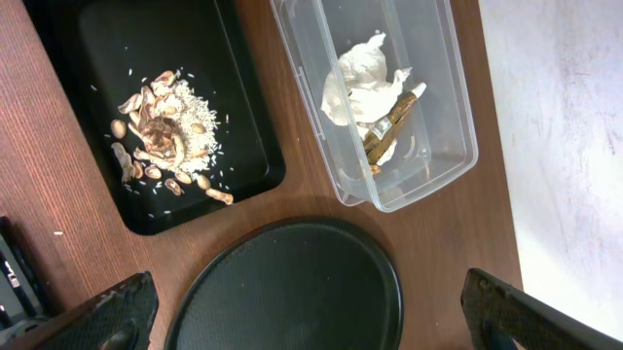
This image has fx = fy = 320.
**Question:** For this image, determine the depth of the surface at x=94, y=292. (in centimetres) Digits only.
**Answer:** 35.2

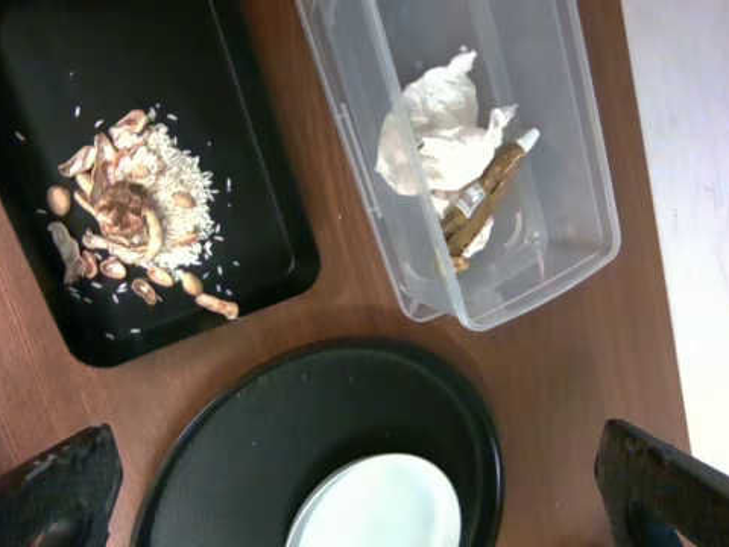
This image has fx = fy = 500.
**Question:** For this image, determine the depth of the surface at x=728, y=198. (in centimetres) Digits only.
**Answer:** 53.9

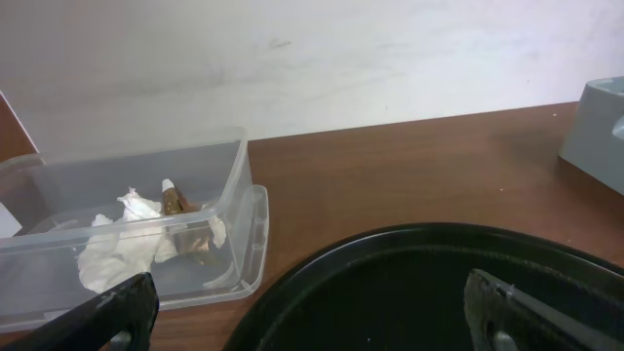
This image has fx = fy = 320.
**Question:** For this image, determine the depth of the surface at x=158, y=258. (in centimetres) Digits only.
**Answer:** 32.6

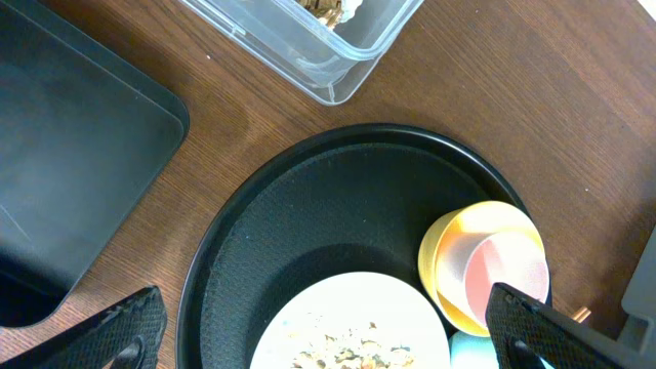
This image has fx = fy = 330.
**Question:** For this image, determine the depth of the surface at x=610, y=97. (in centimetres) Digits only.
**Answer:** 41.1

